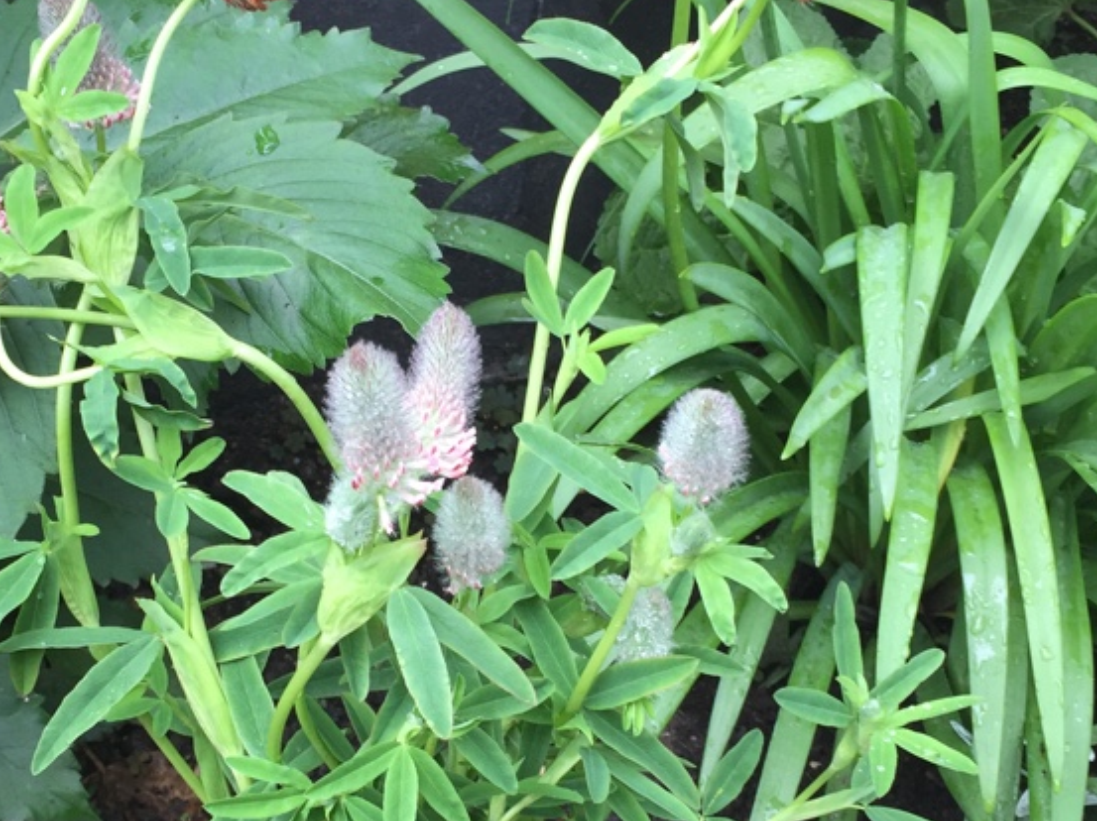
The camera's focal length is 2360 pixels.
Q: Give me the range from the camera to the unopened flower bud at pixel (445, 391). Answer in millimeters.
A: 747mm
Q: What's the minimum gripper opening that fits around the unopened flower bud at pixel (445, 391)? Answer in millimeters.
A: 22mm
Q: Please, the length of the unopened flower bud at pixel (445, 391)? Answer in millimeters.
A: 55mm
